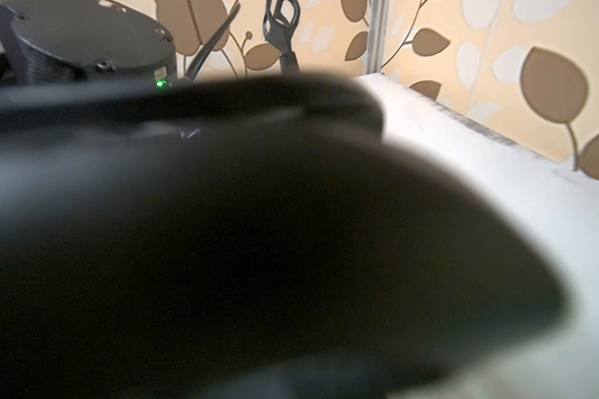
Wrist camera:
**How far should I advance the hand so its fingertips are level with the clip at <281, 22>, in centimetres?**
25.4

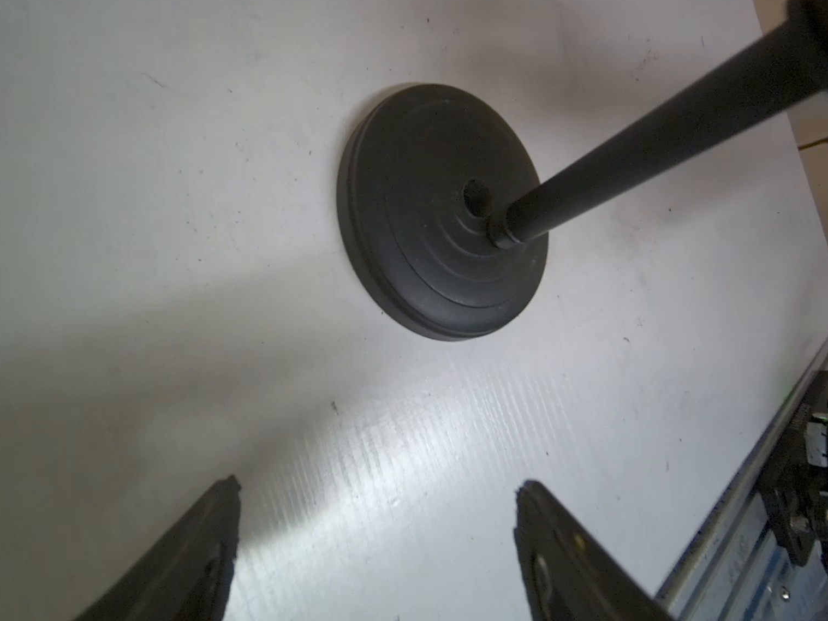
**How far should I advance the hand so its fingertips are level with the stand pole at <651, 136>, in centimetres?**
4.6

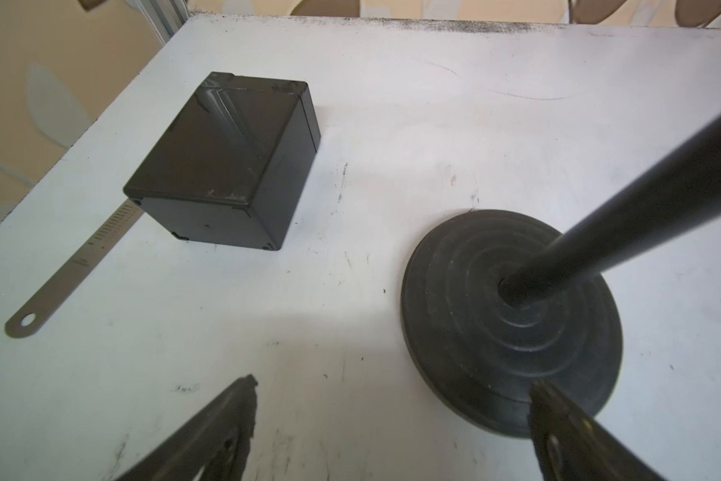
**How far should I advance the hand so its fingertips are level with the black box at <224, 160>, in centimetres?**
9.3

